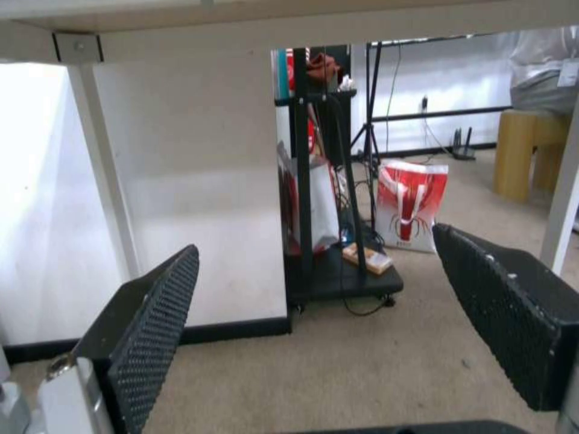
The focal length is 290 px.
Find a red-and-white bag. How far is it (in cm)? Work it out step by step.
Position in the image: (411, 188)
Opposite edges: (377, 200), (438, 208)
Size in pixels = sqrt((438 - 377)^2 + (208 - 200)^2) = 62 px
True size: about 26.3 cm
Distance = focal length * true size / size in pixels = 290 * 26.3 / 62 = 123.0 cm
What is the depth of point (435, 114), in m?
2.65
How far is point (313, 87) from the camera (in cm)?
93.0
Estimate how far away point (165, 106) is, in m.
0.77
